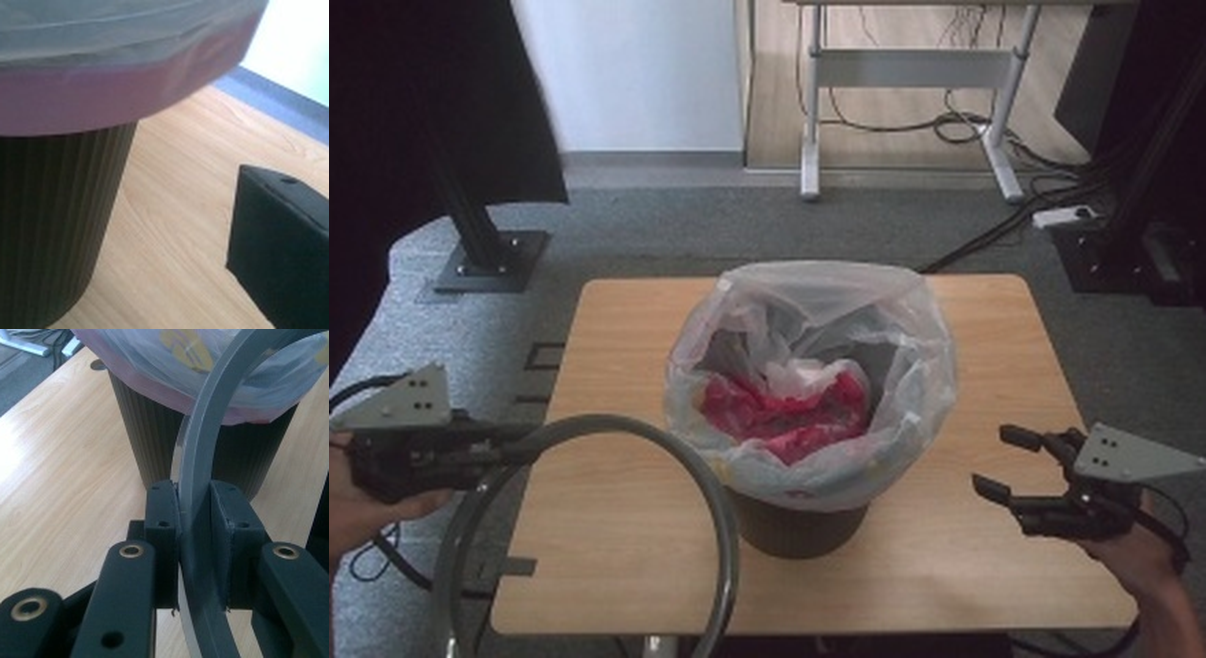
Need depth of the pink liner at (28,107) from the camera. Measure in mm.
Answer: 131 mm
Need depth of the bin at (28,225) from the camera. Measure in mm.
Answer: 223 mm
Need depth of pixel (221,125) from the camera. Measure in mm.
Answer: 601 mm
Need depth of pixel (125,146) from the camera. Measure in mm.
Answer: 253 mm
